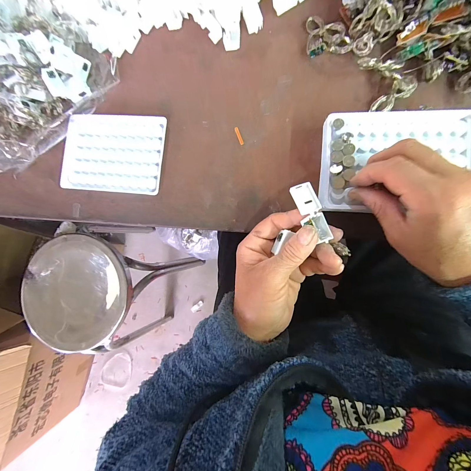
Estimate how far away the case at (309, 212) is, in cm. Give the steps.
Edges: (299, 184), (322, 243)
True size ≈ 5.7 cm
Size in pixels = sqrt((322 - 299)^2 + (243 - 184)^2) = 63 px
Focal length ≈ 230 px
Depth = focal length * true size / size in pixels = 230 * 5.7 / 63 = 20.8 cm
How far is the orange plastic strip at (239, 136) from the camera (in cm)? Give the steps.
Edges: (235, 127), (242, 145)
True size ≈ 2.3 cm
Size in pixels = sqrt((242 - 235)^2 + (145 - 127)^2) = 19 px
Depth = focal length * true size / size in pixels = 230 * 2.3 / 19 = 27.8 cm
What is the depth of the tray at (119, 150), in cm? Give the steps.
Edges: (63, 155), (163, 155)
True size ≈ 12.3 cm
Size in pixels = 163 - 63 = 100 px
Depth = focal length * true size / size in pixels = 230 * 12.3 / 100 = 28.3 cm
